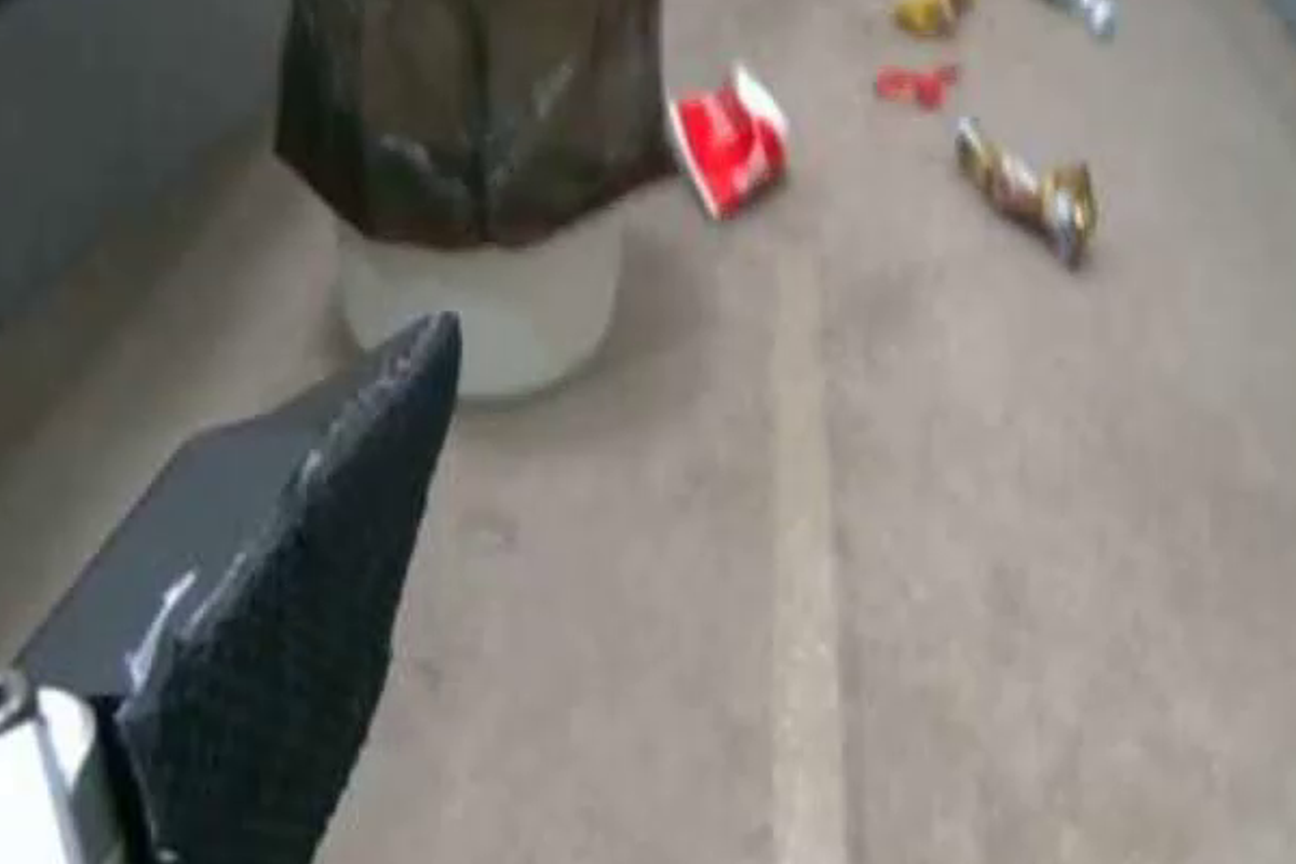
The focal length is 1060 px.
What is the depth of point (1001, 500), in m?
0.746
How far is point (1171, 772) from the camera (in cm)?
60.2
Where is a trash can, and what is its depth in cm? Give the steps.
Pixel: (474, 87)
Edges: (279, 92), (662, 92)
Size in pixels = 662 - 279 = 383 px
True size ≈ 24.0 cm
Depth = focal length * true size / size in pixels = 1060 * 24.0 / 383 = 66.4 cm
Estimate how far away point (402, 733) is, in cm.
54.9
